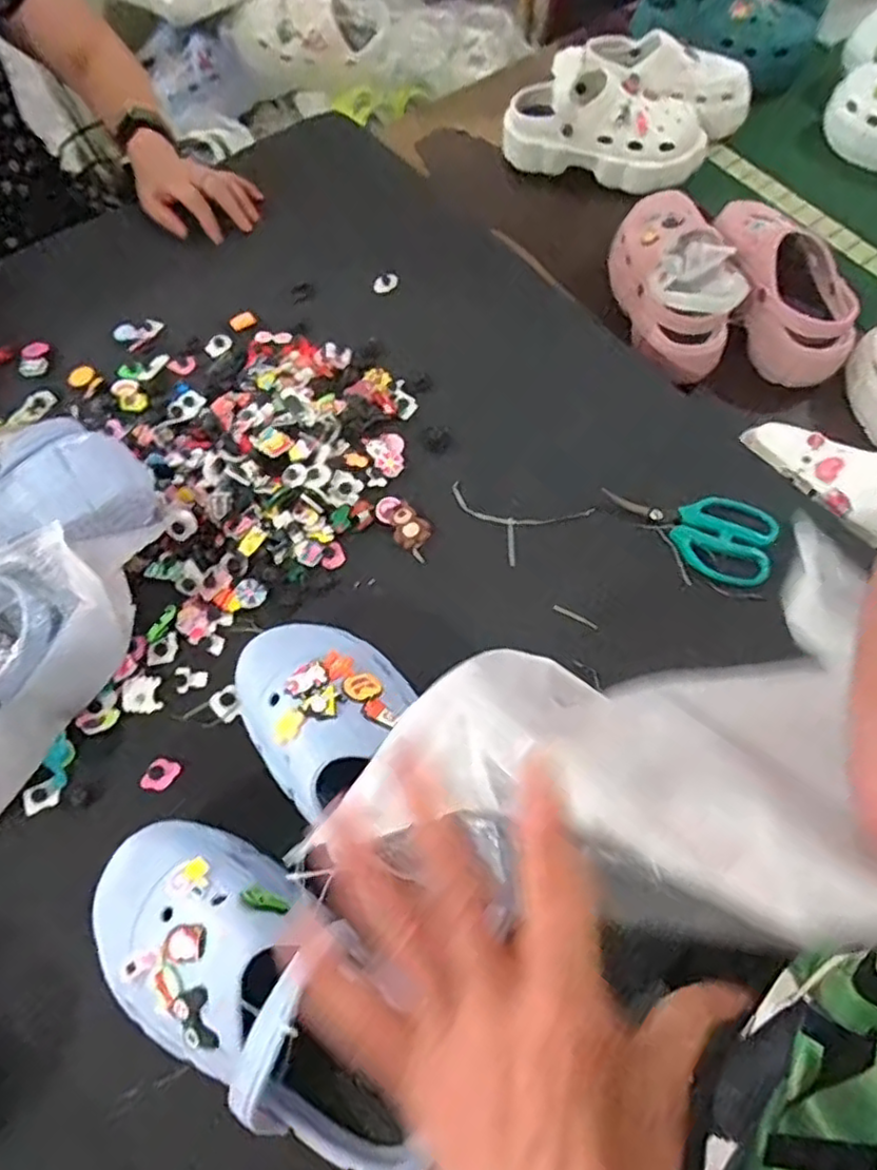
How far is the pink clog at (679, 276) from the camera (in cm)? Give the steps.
Edge pixels: (619, 224), (725, 348)
True size parallel to the image plane ≈ 19.1 cm
Size in the image = √((725 − 619)² + (348 − 224)²) = 163 px
Focal length ≈ 690 px
Distance = focal length × true size ÷ size in the image = 690 × 19.1 ÷ 163 = 80.9 cm
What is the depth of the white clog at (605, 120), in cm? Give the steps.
Edge pixels: (502, 133), (707, 134)
True size parallel to the image plane ≈ 28.1 cm
Size in the image = √((707 − 502)² + (134 − 133)²) = 205 px
Distance = focal length × true size ÷ size in the image = 690 × 28.1 ÷ 205 = 94.6 cm
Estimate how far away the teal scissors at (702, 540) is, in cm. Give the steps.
Edge pixels: (602, 495), (780, 535)
True size parallel to the image plane ≈ 16.1 cm
Size in the image = √((780 − 602)² + (535 − 495)²) = 182 px
Distance = focal length × true size ÷ size in the image = 690 × 16.1 ÷ 182 = 61.0 cm
